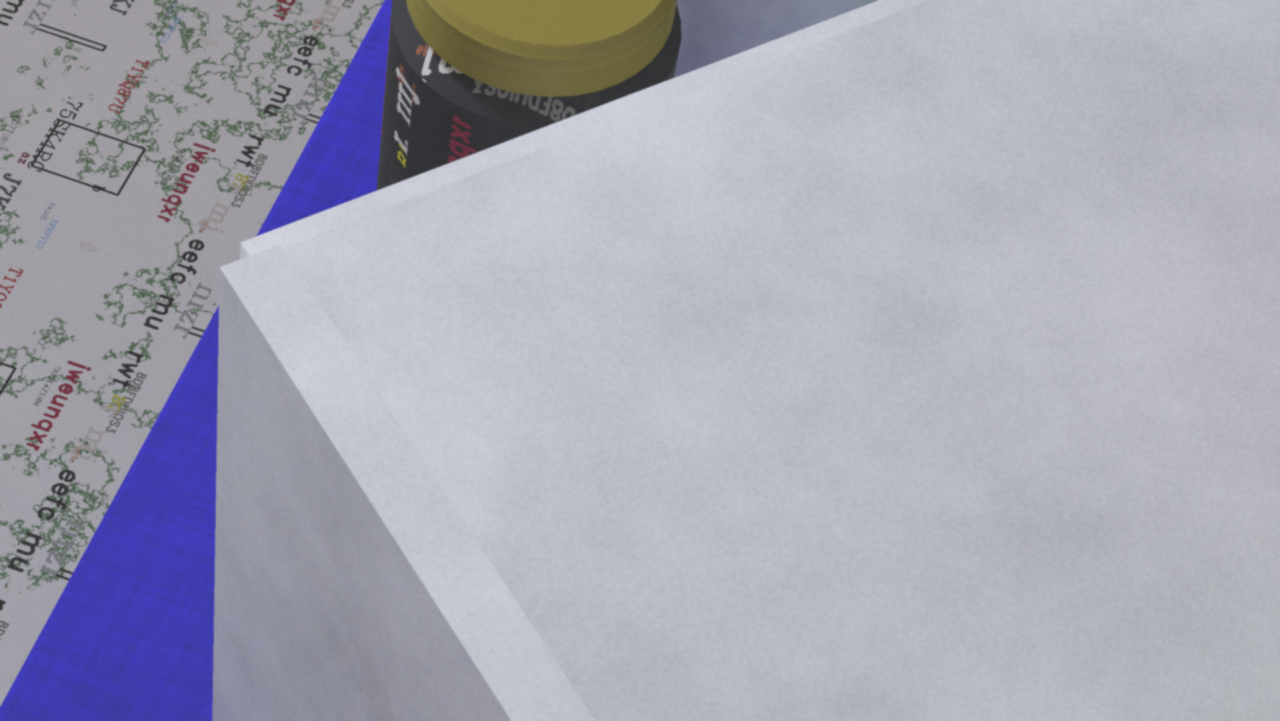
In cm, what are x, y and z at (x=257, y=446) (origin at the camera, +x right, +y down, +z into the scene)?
(-6.5, 1.5, 49.9)

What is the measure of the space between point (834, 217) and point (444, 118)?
12.1 cm

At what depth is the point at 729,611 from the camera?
1.485 feet

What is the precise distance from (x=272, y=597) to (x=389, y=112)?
0.133 m

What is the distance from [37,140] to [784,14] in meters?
1.164

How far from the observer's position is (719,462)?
0.469 m

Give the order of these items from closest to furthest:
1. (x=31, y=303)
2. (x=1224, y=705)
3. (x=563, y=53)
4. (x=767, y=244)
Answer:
(x=1224, y=705), (x=767, y=244), (x=563, y=53), (x=31, y=303)

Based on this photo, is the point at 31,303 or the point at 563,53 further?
the point at 31,303

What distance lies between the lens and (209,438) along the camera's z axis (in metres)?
0.676

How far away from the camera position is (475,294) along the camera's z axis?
0.483 metres

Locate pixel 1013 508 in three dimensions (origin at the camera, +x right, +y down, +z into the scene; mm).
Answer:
(60, 24, 471)

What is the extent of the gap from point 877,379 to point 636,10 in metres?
0.131

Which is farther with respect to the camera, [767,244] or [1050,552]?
[767,244]

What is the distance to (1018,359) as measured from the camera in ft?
1.606

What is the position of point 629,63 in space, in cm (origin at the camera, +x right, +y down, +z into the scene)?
(-0.2, -6.0, 58.7)

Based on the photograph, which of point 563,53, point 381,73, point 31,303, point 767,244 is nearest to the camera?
point 767,244

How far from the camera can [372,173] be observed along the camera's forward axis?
730mm

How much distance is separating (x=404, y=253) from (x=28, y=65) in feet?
4.531

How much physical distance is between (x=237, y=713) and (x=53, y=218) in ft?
3.964

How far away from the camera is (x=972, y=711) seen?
1.467ft

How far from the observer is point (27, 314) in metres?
1.701

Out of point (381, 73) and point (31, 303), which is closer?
point (381, 73)

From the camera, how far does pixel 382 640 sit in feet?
1.565
